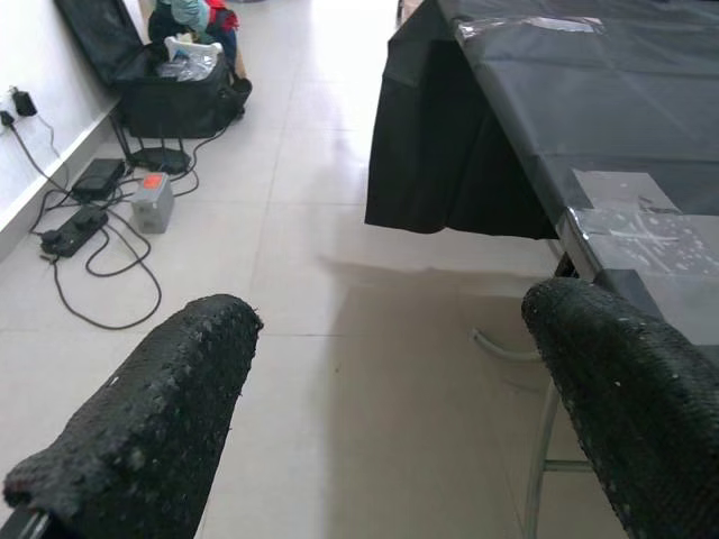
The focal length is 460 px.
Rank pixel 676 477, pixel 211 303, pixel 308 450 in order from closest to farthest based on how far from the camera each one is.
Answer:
pixel 676 477 < pixel 211 303 < pixel 308 450

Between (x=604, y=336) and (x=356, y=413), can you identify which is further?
(x=356, y=413)

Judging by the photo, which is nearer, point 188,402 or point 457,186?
point 188,402

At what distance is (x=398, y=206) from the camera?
1046 millimetres

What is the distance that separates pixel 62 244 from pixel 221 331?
1.301 meters

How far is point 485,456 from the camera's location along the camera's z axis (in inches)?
33.76

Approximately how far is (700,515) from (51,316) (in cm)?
119.6

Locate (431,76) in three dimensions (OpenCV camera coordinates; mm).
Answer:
(126, -343, 822)

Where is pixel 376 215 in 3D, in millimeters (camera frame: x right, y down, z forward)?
(35, -123, 1081)

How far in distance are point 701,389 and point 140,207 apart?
1291 millimetres

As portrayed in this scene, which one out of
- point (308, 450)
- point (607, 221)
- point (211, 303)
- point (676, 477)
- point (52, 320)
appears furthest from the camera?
point (52, 320)

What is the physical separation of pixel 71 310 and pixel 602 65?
110.2 centimetres

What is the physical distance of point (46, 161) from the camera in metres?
1.268

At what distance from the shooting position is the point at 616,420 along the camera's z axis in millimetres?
71

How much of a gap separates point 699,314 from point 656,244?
5.4cm

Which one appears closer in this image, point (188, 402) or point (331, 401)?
point (188, 402)

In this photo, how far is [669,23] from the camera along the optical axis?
579mm

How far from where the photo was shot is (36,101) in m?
1.222

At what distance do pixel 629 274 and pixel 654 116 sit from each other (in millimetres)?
217

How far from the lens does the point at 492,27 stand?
523mm

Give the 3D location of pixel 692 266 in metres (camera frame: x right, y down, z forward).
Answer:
(0.183, 0.000, 0.251)

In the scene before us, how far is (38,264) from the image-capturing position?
1124 millimetres

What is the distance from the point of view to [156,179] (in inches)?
49.11
